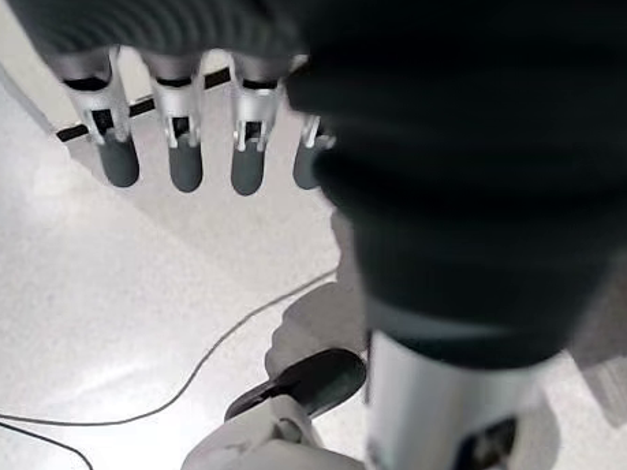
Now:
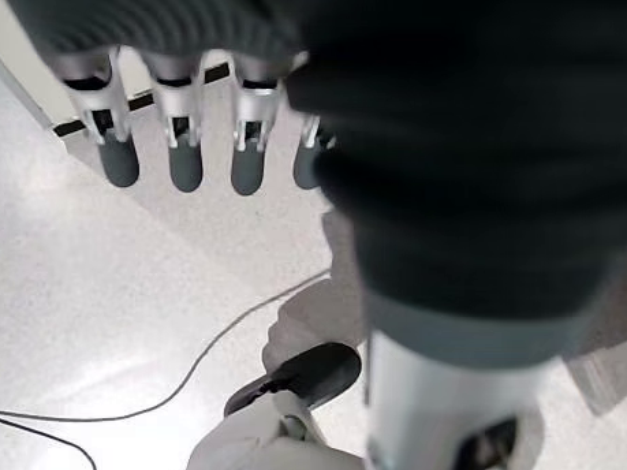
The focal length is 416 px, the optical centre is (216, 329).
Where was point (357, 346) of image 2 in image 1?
[361, 352]
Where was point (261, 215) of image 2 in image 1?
[263, 219]
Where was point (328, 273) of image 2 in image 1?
[332, 277]
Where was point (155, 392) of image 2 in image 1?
[155, 397]
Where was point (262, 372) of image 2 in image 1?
[265, 378]
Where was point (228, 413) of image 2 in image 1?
[228, 418]
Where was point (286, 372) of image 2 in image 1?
[288, 378]
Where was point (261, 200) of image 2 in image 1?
[262, 203]
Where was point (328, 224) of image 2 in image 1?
[331, 228]
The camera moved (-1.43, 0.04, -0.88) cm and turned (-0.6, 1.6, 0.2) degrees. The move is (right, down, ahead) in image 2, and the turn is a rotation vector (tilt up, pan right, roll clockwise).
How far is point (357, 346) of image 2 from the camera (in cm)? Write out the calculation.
Match in image 1: (361, 352)
Lens distortion: small
With the camera's turn undone = (361, 352) rotated by (0.6, -1.6, -0.2) degrees = (348, 347)
Parallax in x = 348 - 357 = -9 px, too small to triangulate
Depth by eye ≈ 57.7 cm
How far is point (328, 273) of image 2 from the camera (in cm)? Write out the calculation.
Match in image 1: (332, 277)
Lens distortion: small
With the camera's turn undone = (332, 277) rotated by (0.6, -1.6, -0.2) degrees = (320, 273)
Parallax in x = 320 - 328 = -8 px, too small to triangulate
Depth by eye ≈ 58.7 cm
